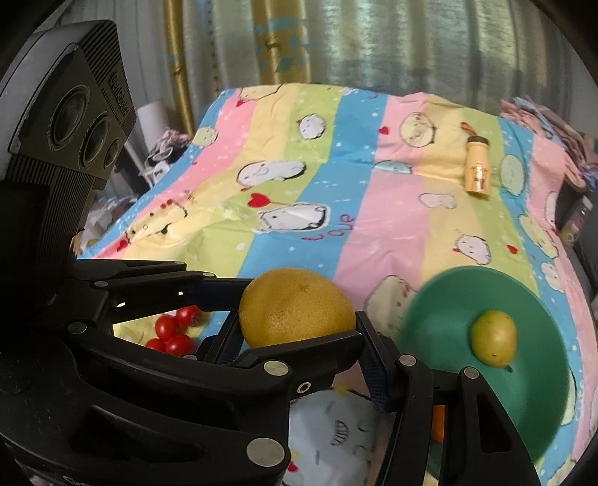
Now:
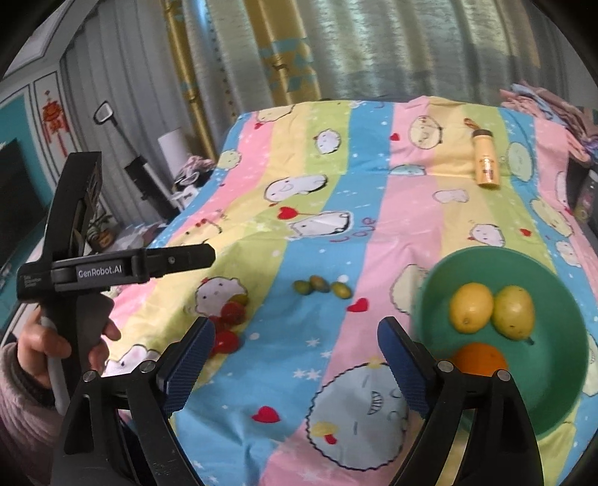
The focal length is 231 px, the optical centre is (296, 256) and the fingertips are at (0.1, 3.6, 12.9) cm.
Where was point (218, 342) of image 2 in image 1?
[170, 345]
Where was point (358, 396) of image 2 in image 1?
[321, 423]
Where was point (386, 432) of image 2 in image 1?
[351, 466]
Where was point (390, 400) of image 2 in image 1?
[356, 433]
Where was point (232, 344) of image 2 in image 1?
[186, 348]
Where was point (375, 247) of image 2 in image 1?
[351, 250]
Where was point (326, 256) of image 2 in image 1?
[295, 255]
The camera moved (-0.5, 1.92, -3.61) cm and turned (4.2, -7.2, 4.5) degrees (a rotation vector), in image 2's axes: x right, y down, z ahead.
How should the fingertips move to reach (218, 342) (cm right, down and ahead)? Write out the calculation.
Same point in image 1: (170, 345)
Lens distortion: too large to triangulate
Depth by eye ≈ 24.9 cm
Right of the camera ≈ -9.2 cm
Down from the camera ≈ 10.2 cm
Offset = (right, down, depth) − fingertips = (-9.2, 10.2, 24.9) − (0.1, 3.6, 12.9) = (-9.3, 6.6, 12.0) cm
If I closed now, would that point be between the fingertips? no
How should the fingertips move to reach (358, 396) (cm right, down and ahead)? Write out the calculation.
Same point in image 1: (321, 423)
Lens distortion: too large to triangulate
Depth by eye ≈ 17.0 cm
Right of the camera ≈ 5.4 cm
Down from the camera ≈ 12.3 cm
Offset = (right, down, depth) − fingertips = (5.4, 12.3, 17.0) − (0.1, 3.6, 12.9) = (5.3, 8.7, 4.1) cm
If I closed now, would that point be between the fingertips? no
